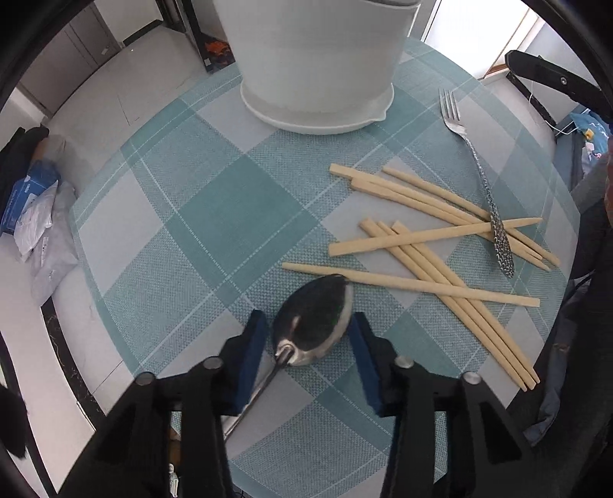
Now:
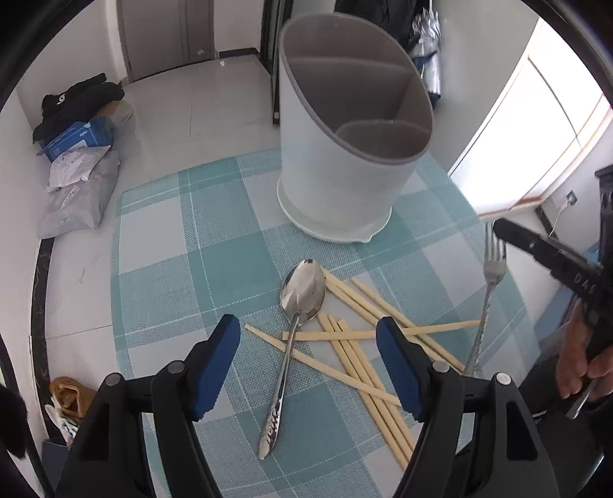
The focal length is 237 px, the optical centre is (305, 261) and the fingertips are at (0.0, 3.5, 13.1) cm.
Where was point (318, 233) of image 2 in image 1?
[321, 126]
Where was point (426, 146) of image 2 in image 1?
out of view
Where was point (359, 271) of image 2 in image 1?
[387, 156]
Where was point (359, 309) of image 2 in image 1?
[412, 202]
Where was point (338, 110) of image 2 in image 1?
out of view
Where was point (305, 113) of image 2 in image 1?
out of view
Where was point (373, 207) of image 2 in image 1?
[378, 67]
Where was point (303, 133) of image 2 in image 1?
out of view
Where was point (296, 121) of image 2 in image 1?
out of view
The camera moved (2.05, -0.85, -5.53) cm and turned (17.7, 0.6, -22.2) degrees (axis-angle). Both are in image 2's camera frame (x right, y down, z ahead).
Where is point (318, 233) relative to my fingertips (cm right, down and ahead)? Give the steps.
In image 1: (321, 126)
Lens distortion: too large to triangulate
Estimated depth: about 20.6 cm
Right of the camera = (x - centre x) * depth / focal length = (318 - 305) * 20.6 / 237 = 1.1 cm
Down from the camera = (y - centre y) * depth / focal length = (233 - 261) * 20.6 / 237 = -2.4 cm
Offset = (right, down, depth) - fingertips = (1.1, -2.4, 20.6) - (0.0, 3.5, 13.1) = (1.1, -5.9, 7.5) cm
Is that point where the fingertips would close? no
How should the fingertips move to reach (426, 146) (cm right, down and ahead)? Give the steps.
In image 1: out of view, so can't triangulate
Estimated depth: about 14.0 cm
Right of the camera: about 8.7 cm
Down from the camera: about -8.3 cm
Offset = (right, down, depth) - fingertips = (8.7, -8.3, 14.0) - (0.0, 3.5, 13.1) = (8.7, -11.8, 0.9) cm
Is that point where the fingertips would close? no
